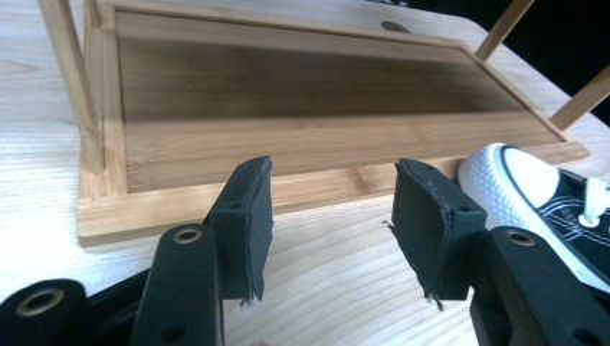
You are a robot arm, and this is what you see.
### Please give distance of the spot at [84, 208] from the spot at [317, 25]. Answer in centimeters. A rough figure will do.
Approximately 29cm

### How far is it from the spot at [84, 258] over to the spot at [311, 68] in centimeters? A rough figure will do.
Approximately 23cm

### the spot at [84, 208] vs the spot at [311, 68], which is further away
The spot at [311, 68]

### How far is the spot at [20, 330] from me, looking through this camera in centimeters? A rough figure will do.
Approximately 5cm

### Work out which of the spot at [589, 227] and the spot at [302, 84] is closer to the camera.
The spot at [589, 227]

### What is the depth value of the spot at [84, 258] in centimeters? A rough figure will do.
Approximately 14cm

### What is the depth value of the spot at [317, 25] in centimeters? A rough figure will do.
Approximately 34cm

